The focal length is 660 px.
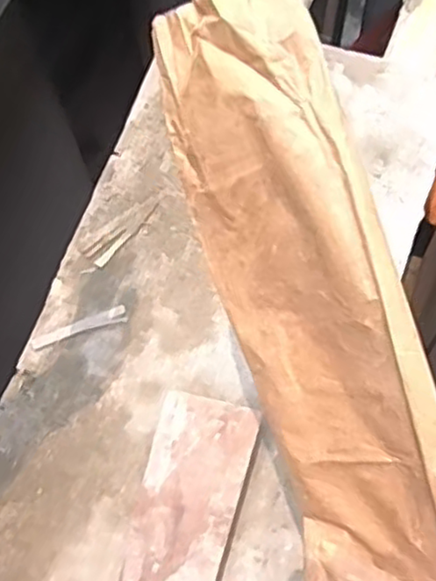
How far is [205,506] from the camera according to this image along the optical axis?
543 mm

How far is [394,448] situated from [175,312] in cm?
37.9

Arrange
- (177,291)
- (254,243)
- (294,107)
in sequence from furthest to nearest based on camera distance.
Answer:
(177,291), (254,243), (294,107)

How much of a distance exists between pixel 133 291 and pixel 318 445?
14.51 inches

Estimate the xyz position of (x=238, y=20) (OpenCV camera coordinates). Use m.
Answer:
(0.009, -0.113, 0.301)

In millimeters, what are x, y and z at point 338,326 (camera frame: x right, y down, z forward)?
(59, 18, 323)

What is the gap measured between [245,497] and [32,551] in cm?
20.3

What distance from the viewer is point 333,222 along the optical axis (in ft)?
0.982

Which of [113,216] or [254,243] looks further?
[113,216]

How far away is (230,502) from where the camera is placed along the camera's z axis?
54.0 centimetres

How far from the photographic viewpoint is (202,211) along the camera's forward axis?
1.163ft

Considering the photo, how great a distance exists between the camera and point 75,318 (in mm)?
679

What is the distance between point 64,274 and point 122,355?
0.110m

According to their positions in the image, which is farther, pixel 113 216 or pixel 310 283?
pixel 113 216

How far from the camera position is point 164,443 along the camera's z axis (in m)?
0.570

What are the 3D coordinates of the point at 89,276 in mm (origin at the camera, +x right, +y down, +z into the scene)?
(-133, -12, 695)

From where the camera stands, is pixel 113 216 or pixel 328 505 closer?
pixel 328 505

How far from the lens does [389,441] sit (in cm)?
32.4

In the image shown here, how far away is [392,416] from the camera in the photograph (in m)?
0.315

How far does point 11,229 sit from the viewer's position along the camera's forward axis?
1.053 metres

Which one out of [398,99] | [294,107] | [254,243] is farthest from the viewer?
[398,99]

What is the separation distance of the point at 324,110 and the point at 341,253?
6.1 centimetres

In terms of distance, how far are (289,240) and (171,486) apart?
0.308m
